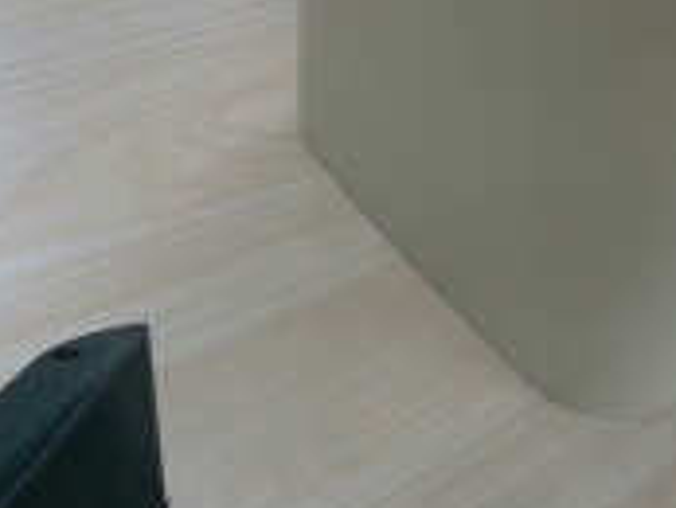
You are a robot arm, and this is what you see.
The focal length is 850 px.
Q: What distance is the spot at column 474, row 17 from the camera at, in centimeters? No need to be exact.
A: ~17 cm
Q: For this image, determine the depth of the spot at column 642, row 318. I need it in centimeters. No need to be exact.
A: ~17 cm
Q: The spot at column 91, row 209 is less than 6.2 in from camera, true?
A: no
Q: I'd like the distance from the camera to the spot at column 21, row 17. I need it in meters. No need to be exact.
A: ~0.28 m
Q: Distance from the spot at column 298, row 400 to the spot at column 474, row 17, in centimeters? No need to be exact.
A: ~9 cm
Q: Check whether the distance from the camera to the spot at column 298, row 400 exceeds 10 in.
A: no
